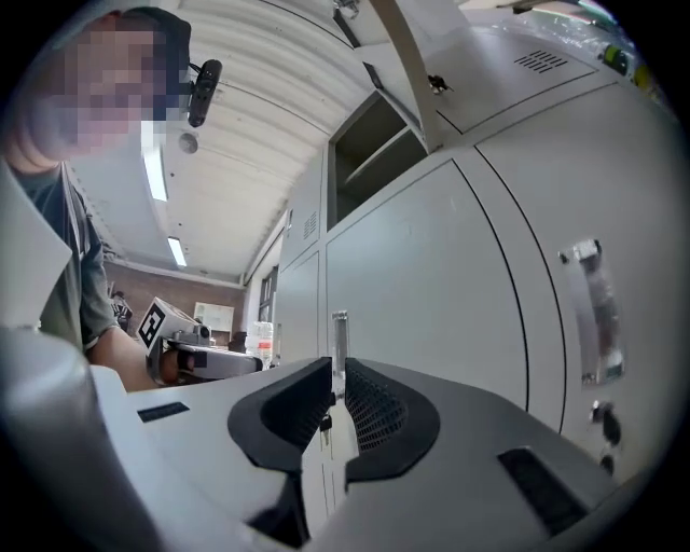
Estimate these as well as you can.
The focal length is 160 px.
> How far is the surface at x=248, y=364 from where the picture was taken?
15.9 cm.
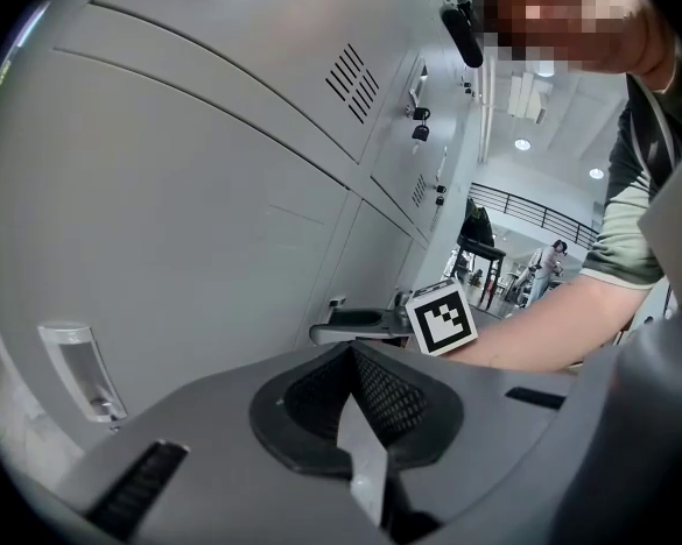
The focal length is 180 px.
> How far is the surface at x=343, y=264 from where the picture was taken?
24.3 cm.
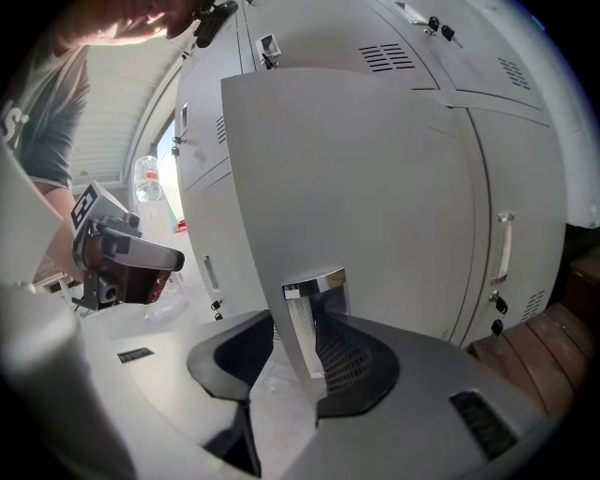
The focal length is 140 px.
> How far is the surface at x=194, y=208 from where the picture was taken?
30.4 cm.
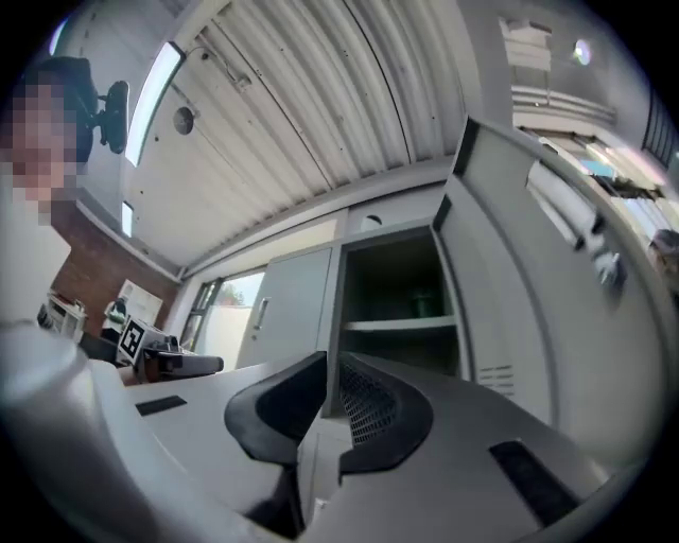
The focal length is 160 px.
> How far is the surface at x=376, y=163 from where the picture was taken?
114.1 cm.
